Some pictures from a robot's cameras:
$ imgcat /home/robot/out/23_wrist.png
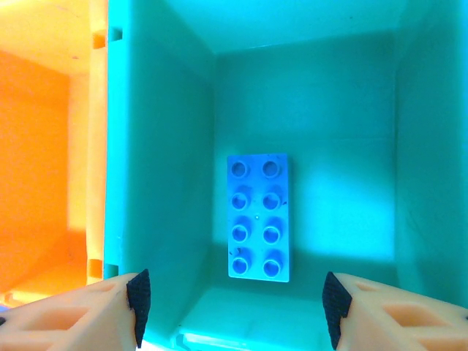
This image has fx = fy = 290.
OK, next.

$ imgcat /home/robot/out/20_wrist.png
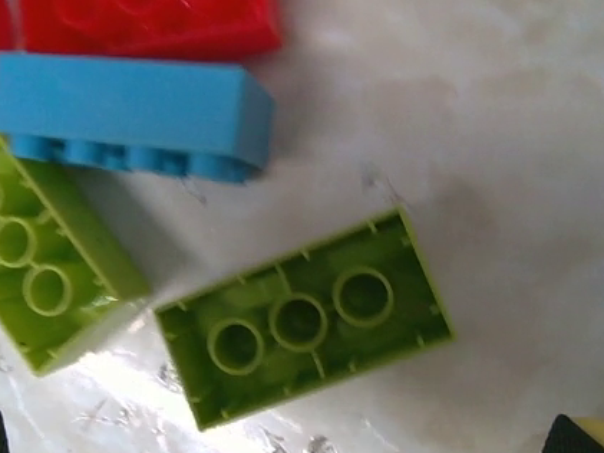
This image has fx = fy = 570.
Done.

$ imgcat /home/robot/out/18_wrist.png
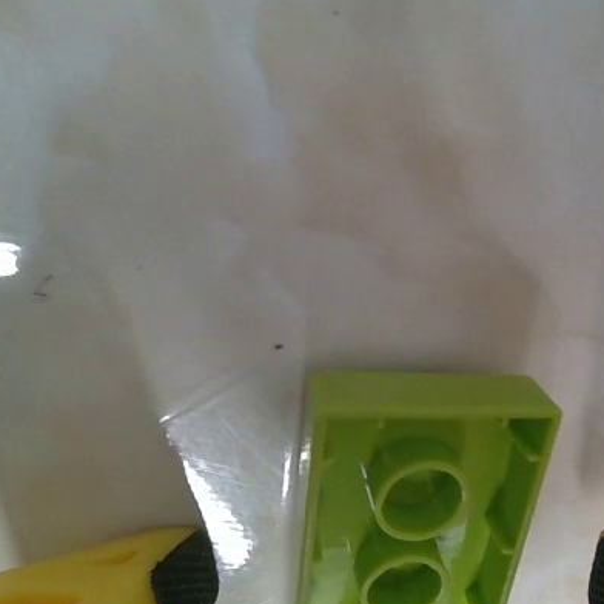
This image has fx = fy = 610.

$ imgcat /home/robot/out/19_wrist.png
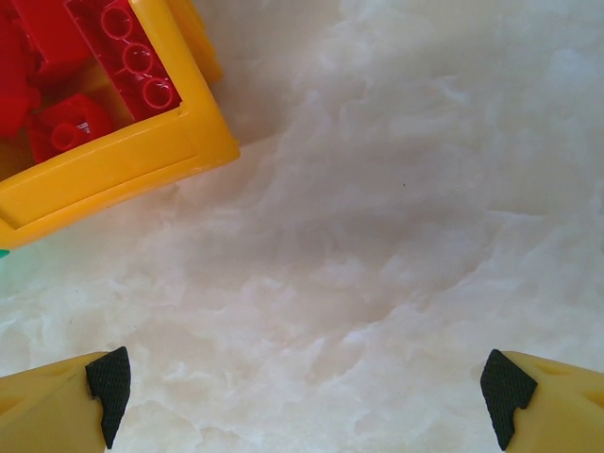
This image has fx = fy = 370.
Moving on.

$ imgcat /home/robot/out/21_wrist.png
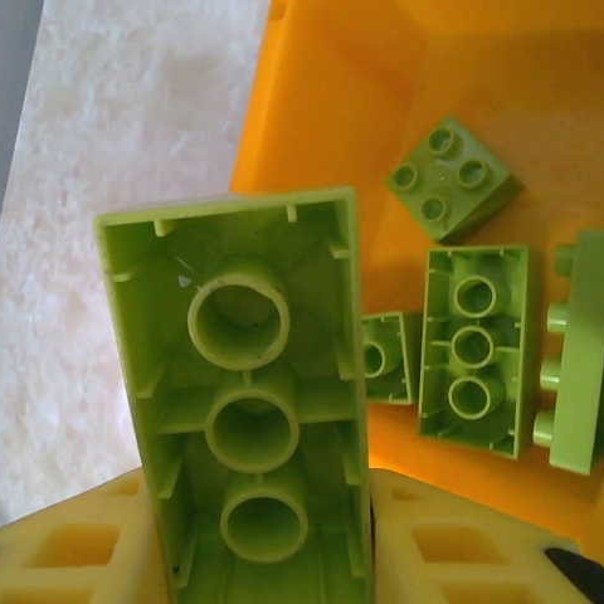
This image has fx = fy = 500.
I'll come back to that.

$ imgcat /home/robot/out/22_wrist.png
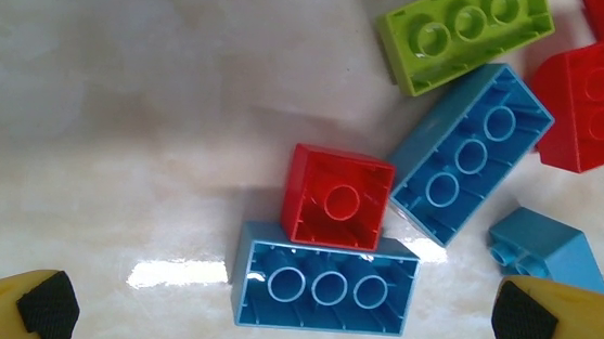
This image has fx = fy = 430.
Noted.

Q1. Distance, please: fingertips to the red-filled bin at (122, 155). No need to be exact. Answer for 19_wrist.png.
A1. About 11 cm.

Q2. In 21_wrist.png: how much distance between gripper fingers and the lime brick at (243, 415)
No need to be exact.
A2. About 2 cm.

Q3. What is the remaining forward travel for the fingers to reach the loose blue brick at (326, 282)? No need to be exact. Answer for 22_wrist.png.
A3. About 5 cm.

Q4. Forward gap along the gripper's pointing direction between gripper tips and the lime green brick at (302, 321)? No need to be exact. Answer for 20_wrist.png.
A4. About 5 cm.

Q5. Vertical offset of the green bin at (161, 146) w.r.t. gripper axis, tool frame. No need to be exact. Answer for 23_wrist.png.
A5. Up: 3 cm.

